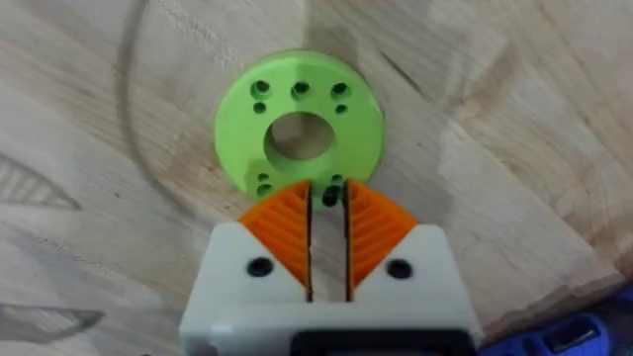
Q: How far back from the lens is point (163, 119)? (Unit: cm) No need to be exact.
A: 20 centimetres from the camera.
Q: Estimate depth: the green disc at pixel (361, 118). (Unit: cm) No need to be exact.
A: The green disc at pixel (361, 118) sits about 18 centimetres away.
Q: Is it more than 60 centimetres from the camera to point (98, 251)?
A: no
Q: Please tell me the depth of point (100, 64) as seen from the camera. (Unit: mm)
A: About 183 millimetres.
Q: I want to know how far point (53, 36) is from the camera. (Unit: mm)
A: That's 176 millimetres.
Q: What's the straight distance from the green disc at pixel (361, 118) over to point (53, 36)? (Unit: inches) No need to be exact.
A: About 6 inches.
